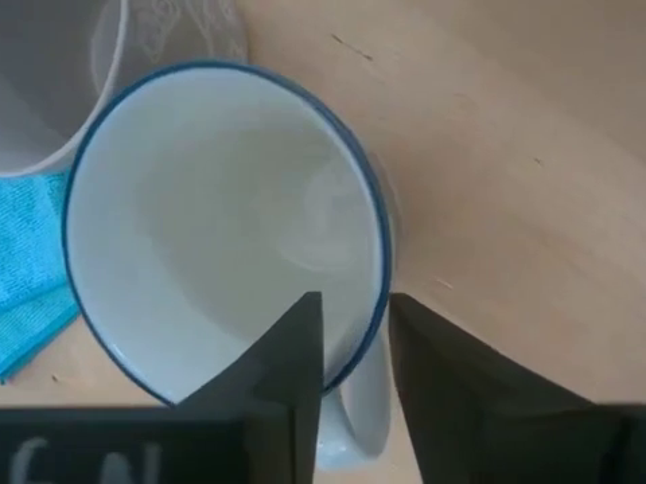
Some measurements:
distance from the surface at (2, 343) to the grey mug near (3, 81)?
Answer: 16.7cm.
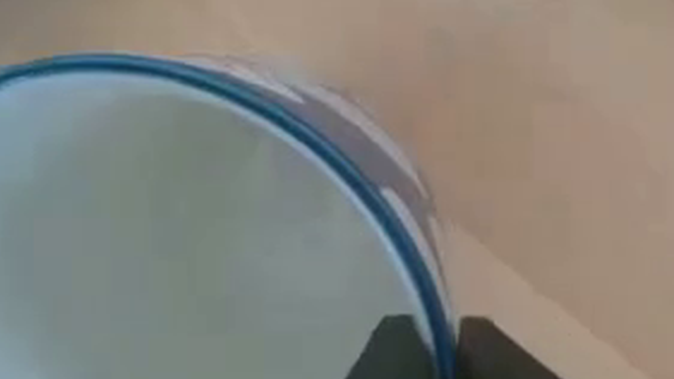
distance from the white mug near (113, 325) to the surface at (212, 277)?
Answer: 2.0cm.
